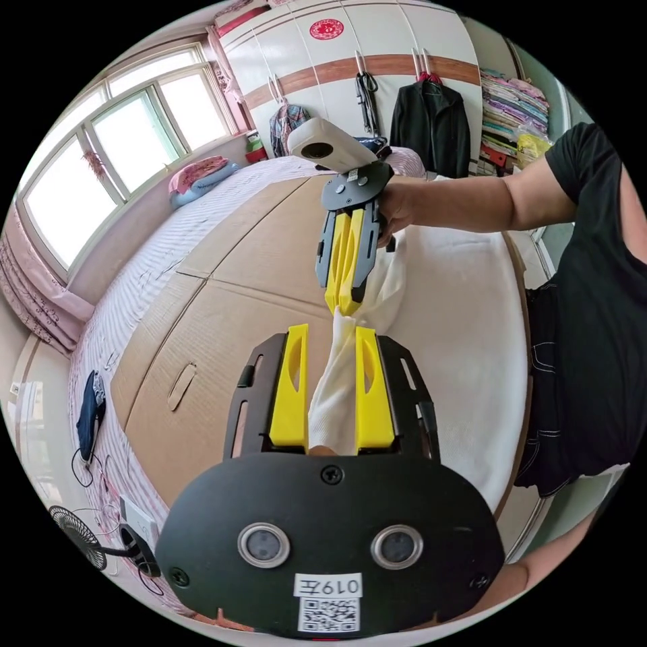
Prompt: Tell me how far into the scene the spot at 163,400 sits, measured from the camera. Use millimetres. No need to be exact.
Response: 393 mm

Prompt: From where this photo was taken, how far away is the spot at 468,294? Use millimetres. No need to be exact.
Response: 343 mm

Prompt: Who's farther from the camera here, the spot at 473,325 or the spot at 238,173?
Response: the spot at 238,173

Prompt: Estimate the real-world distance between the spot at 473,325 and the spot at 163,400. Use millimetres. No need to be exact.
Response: 777 mm

